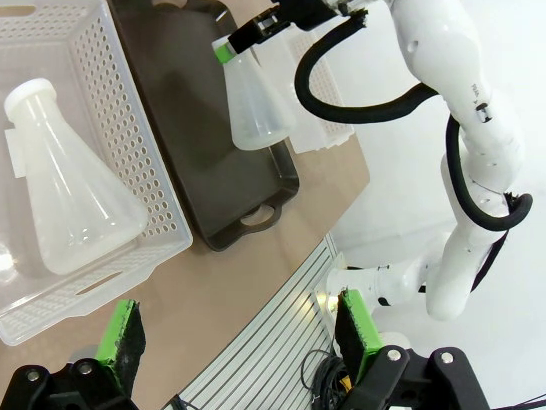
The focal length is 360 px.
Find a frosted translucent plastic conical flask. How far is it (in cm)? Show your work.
Location: (262, 122)
Edges: (224, 71), (273, 143)
Apparent size = √((273 − 224)² + (143 − 71)²) = 87 px
Actual size ≈ 12.1 cm
Distance = focal length × actual size ÷ apparent size = 360 × 12.1 ÷ 87 = 50.1 cm
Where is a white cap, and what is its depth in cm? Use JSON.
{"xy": [36, 85], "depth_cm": 28.4}
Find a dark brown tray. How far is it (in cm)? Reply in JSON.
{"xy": [224, 182], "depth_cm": 53.8}
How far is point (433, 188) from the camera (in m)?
1.43
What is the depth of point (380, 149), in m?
1.52
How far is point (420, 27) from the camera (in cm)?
31.0
